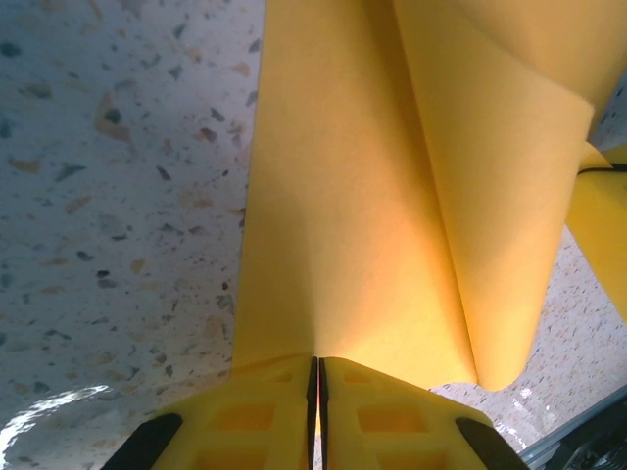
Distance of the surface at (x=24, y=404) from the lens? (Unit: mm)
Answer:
64 mm.
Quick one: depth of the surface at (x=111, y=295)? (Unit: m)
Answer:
0.062 m.
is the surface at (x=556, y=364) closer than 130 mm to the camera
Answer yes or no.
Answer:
No.
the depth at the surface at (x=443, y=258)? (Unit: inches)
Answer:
3.8 in.
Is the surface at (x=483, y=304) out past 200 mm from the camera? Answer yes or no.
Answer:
No.
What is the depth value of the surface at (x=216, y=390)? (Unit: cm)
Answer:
7.2 cm.
